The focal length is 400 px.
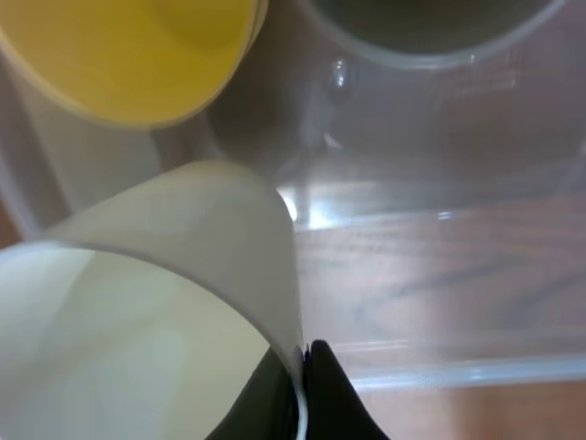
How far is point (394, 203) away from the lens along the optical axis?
210 mm

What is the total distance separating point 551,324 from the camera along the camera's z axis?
0.24 meters

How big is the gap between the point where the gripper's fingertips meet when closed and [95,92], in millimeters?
94

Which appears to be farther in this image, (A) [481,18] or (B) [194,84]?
(A) [481,18]

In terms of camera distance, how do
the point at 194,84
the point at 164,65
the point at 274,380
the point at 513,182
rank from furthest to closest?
the point at 513,182 > the point at 164,65 > the point at 194,84 > the point at 274,380

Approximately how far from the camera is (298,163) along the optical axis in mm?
204

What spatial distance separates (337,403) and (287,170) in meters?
0.15

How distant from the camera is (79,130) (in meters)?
0.21

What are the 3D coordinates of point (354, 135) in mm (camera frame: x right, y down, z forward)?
(30, -42, 195)

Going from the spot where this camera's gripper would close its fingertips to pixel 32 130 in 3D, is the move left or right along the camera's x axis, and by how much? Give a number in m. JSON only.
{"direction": "left", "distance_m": 0.137}

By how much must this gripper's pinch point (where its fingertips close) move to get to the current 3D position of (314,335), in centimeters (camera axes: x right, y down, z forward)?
(1.4, 4.1, 16.1)

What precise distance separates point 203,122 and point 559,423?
312mm

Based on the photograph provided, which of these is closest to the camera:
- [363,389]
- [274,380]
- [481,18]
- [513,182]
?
[274,380]

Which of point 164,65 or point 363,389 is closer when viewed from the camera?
point 164,65

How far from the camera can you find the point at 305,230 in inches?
8.71

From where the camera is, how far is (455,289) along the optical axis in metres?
0.23

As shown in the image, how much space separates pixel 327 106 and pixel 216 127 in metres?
0.06

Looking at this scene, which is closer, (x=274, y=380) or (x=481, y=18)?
(x=274, y=380)

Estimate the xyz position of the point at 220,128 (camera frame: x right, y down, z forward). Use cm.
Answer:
(-3.6, -4.6, 19.9)

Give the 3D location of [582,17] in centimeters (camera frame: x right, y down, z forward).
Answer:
(12.2, -8.5, 16.5)

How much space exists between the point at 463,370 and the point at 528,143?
15.4 cm

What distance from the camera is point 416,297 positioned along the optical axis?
9.31 inches

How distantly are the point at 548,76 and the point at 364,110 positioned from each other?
0.08m

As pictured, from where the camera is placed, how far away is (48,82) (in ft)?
0.36

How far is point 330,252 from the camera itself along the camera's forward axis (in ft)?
0.74

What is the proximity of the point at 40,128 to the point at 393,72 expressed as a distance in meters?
0.18

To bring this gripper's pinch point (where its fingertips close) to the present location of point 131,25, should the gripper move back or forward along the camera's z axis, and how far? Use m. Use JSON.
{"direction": "forward", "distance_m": 0.055}
